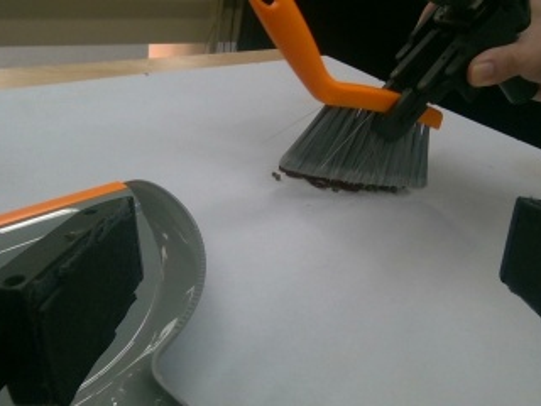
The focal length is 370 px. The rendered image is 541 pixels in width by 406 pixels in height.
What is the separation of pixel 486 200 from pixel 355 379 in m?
0.276

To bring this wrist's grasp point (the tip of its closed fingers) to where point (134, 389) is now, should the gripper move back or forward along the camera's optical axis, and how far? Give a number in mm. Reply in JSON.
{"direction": "forward", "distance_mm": 50}

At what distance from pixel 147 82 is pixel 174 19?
143.8cm

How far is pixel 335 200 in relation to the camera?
0.315m

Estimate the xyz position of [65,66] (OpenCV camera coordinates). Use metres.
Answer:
(-0.256, -0.170, 0.463)

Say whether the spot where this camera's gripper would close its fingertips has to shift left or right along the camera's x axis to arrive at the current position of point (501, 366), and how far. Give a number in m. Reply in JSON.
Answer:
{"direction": "right", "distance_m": 0.122}

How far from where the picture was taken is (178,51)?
1764mm

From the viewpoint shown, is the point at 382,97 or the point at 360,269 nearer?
the point at 360,269

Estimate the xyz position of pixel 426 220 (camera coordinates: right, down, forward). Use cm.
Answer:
(13.8, 1.6, 31.8)

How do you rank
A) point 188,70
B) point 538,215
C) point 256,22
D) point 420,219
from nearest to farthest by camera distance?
1. point 538,215
2. point 420,219
3. point 188,70
4. point 256,22

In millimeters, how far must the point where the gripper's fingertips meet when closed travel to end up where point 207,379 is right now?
109

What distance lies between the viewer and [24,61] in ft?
4.428

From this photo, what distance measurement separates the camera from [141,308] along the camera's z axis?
0.635 feet

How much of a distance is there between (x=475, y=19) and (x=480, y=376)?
0.234 meters

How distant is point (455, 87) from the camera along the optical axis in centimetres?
26.4

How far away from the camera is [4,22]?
4.118ft

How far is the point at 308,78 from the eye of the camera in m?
0.264

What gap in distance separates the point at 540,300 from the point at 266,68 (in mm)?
552

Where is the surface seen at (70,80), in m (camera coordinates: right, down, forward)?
(-0.231, -0.142, 0.429)

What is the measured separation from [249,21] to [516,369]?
5.181 feet

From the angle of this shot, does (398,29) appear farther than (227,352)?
Yes

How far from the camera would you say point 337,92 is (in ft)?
0.883

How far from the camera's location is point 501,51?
0.247 meters

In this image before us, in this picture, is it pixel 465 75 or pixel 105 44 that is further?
pixel 105 44

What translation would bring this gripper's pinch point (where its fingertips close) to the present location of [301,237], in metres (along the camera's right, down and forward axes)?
(0.010, 0.023, 0.156)

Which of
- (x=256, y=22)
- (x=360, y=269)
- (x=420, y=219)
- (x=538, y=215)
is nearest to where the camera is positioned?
(x=538, y=215)

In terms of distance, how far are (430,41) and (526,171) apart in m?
0.278
